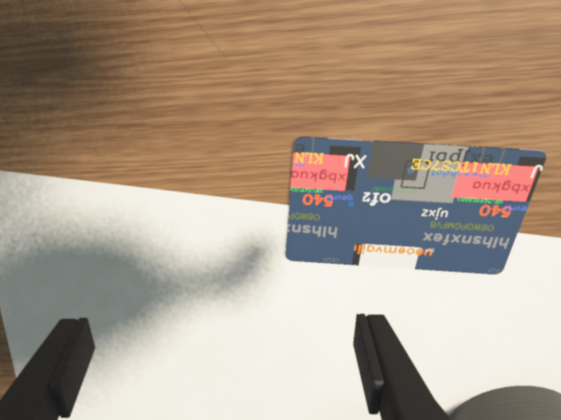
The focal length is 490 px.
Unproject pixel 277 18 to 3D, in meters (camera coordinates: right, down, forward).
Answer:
(-0.001, -0.059, 0.151)

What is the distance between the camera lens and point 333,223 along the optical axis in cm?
18.8

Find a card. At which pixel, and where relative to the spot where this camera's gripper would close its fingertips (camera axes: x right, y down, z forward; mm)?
(408, 204), offset (62, -33, 57)

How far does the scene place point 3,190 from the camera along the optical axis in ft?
0.60

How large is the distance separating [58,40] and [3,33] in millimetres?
18

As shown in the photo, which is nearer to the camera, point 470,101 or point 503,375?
point 470,101

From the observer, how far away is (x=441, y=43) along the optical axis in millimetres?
154

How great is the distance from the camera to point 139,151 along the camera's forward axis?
0.575 feet

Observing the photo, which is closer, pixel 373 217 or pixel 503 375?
pixel 373 217

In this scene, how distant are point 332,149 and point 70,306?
0.14 m

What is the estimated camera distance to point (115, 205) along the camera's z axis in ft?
0.61

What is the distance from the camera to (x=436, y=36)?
0.502ft

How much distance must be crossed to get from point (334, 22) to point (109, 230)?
0.379 ft

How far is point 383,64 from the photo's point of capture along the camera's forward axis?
0.16 meters

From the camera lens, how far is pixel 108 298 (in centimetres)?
21.2

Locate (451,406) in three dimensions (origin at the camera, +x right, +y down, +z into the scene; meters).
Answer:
(0.083, 0.096, 0.243)

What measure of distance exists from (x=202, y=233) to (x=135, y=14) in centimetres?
8.3

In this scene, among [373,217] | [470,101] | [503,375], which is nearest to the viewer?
[470,101]
